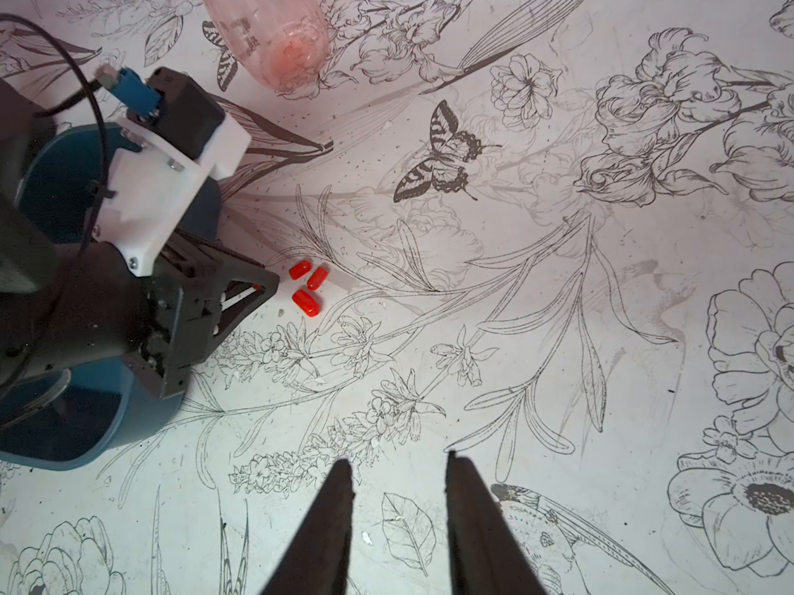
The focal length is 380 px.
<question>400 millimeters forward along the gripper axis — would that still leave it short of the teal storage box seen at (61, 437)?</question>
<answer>No.</answer>
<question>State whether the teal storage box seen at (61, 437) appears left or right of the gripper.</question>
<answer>Left.</answer>
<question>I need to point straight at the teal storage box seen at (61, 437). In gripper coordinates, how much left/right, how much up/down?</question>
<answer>Left: 267 millimeters, then down: 158 millimeters.</answer>
